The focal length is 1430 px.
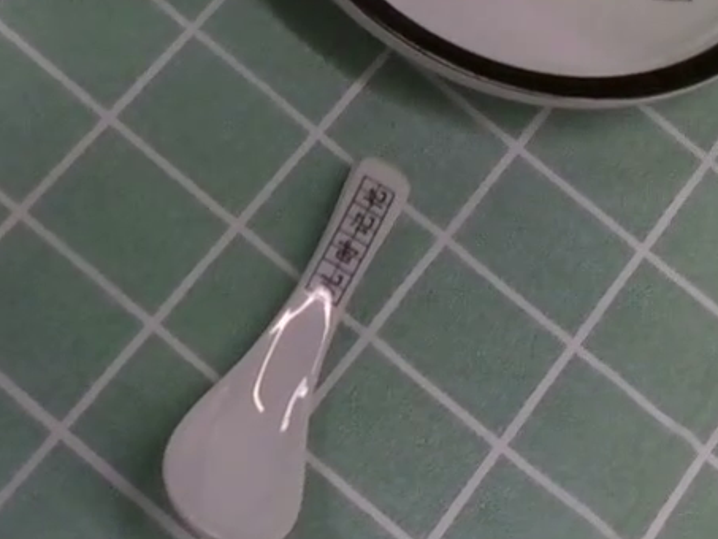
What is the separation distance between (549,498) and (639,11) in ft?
0.514

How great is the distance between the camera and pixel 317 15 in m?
0.438

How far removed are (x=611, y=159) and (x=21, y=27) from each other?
0.600 feet

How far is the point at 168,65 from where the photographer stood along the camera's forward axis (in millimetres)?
416

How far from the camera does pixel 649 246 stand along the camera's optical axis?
450mm

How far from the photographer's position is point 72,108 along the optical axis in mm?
401

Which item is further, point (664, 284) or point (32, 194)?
point (664, 284)

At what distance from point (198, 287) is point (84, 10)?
0.293ft

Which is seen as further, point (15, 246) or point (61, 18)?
point (61, 18)

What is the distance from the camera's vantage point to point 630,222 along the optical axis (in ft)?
1.476

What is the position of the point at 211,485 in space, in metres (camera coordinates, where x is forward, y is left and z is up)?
(0.358, 0.037, -0.054)

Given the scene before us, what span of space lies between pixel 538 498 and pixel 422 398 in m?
0.042

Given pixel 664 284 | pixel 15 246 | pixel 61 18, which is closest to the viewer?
pixel 15 246

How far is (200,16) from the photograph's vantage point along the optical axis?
1.392 feet

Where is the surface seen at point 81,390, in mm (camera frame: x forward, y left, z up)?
(376, 73, -32)

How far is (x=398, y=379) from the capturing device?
1.340 ft

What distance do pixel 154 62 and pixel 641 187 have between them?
15.3cm

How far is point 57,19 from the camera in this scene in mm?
409

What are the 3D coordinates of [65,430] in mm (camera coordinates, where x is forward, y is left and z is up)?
(372, 77, -43)

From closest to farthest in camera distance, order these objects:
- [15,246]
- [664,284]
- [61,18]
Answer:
[15,246] → [61,18] → [664,284]

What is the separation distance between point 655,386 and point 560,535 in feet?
0.182

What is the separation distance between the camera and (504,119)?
1.468 feet
